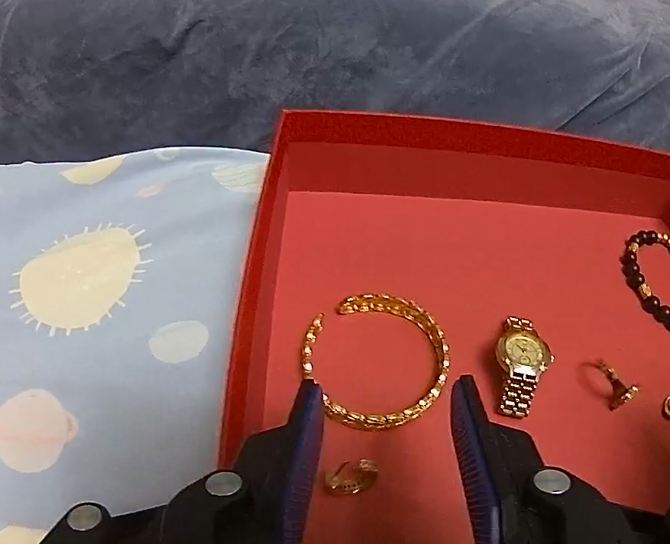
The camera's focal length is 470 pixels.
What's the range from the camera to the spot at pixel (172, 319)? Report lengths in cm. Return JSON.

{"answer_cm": 18.9}

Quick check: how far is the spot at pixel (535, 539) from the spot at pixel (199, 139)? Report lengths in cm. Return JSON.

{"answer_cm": 69.7}

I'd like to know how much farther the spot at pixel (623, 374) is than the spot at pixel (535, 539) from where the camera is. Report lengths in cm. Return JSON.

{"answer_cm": 11.5}

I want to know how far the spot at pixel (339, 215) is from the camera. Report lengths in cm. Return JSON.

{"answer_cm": 23.3}

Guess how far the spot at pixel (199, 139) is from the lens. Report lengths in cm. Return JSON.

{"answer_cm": 67.3}

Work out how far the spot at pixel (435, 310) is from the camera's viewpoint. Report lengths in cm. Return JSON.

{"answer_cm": 19.9}

